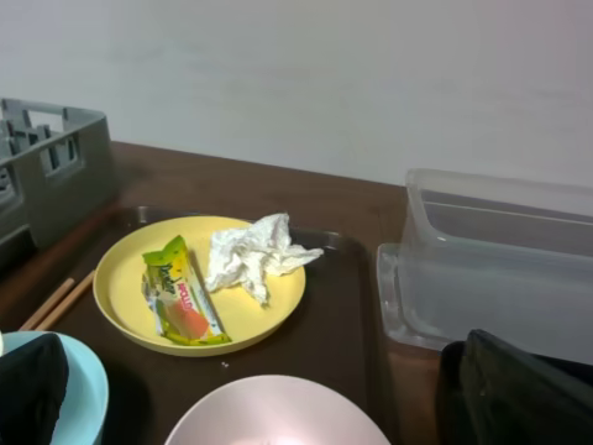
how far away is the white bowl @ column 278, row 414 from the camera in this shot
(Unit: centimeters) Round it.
Its depth is about 23 centimeters.
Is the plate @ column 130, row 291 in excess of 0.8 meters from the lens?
nope
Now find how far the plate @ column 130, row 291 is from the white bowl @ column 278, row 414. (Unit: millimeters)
About 181 millimeters, straight-line.
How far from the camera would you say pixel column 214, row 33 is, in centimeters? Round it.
55 centimeters.
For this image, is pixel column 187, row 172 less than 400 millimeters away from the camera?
nope
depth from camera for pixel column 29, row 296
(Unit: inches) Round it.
Roughly 13 inches from the viewpoint.
